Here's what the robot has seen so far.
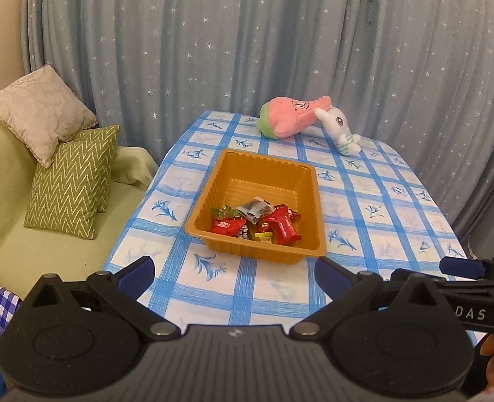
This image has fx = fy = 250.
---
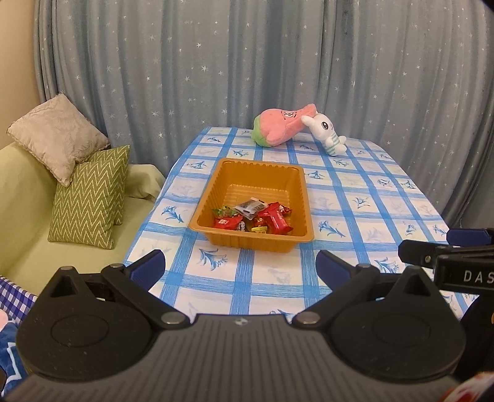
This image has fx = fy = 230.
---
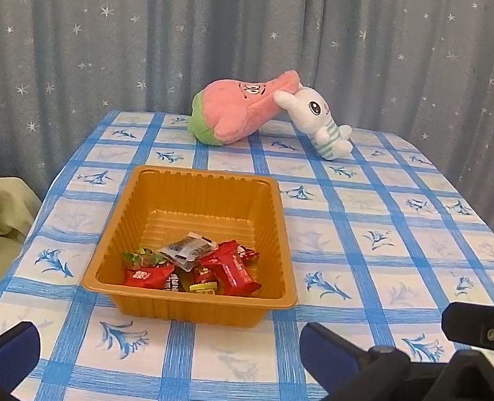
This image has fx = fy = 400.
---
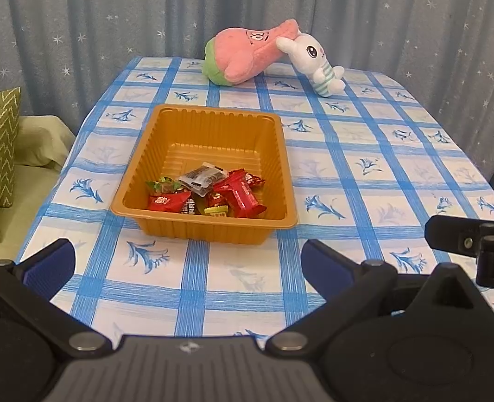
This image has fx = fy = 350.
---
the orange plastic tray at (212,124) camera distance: 574 millimeters
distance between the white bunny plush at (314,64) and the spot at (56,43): 775 millimeters
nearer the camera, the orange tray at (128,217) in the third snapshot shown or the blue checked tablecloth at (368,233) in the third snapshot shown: The orange tray
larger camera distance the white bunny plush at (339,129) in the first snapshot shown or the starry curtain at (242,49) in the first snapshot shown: The starry curtain
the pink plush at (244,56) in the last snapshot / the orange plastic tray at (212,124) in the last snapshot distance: 242 millimeters
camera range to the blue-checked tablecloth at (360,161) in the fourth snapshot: 608 millimeters
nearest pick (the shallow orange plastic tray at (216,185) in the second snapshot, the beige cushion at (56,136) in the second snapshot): The shallow orange plastic tray
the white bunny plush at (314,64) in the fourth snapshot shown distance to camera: 728 millimeters
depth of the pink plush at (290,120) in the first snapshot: 696 millimeters
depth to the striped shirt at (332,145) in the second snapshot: 739 millimeters
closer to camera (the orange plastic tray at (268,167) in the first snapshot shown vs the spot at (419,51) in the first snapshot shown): The orange plastic tray at (268,167) in the first snapshot shown
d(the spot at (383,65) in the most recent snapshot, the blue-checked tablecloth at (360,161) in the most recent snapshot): 623 millimeters
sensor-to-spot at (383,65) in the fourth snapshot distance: 1037 millimeters
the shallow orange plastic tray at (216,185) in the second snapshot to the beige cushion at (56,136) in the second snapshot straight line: 859 millimeters
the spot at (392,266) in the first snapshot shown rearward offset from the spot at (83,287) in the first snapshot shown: 334 millimeters
